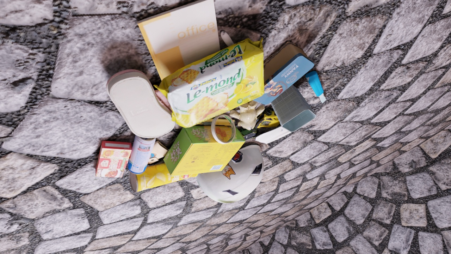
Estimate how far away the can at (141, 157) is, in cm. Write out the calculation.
Endpoints: (145, 138), (135, 173)
True size ~ 10.1 cm
Size in the image = sqrt((145 - 135)**2 + (173 - 138)**2) = 36 px
Focal length ~ 320 px
Depth = focal length * true size / size in the image = 320 * 10.1 / 36 = 89.8 cm
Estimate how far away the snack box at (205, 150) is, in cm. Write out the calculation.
Endpoints: (167, 152), (242, 145)
True size ~ 23.1 cm
Size in the image = sqrt((242 - 167)**2 + (152 - 145)**2) = 75 px
Depth = focal length * true size / size in the image = 320 * 23.1 / 75 = 98.6 cm
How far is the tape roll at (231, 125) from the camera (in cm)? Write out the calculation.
Endpoints: (223, 114), (223, 144)
True size ~ 8.8 cm
Size in the image = 144 - 114 = 30 px
Depth = focal length * true size / size in the image = 320 * 8.8 / 30 = 93.9 cm
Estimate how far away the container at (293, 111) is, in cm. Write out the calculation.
Endpoints: (280, 94), (302, 125)
True size ~ 11.1 cm
Size in the image = sqrt((302 - 280)**2 + (125 - 94)**2) = 38 px
Depth = focal length * true size / size in the image = 320 * 11.1 / 38 = 93.5 cm
